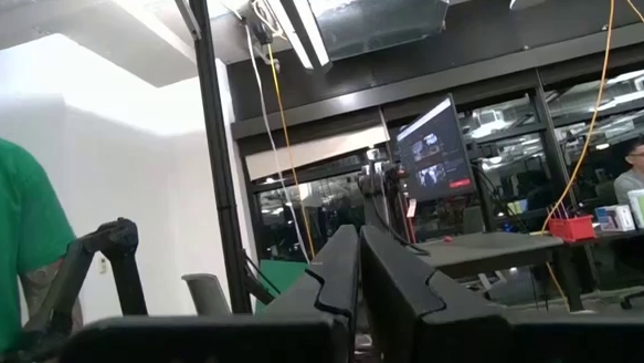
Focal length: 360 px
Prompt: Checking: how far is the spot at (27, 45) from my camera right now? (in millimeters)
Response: 2357 mm.

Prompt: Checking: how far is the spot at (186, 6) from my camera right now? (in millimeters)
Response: 800 mm.

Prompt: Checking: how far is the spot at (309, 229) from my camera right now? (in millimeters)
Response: 3551 mm.

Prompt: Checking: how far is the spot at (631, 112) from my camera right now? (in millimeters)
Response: 3280 mm.

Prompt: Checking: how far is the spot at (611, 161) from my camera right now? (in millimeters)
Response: 3273 mm.

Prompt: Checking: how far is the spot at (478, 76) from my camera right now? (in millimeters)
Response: 3302 mm.

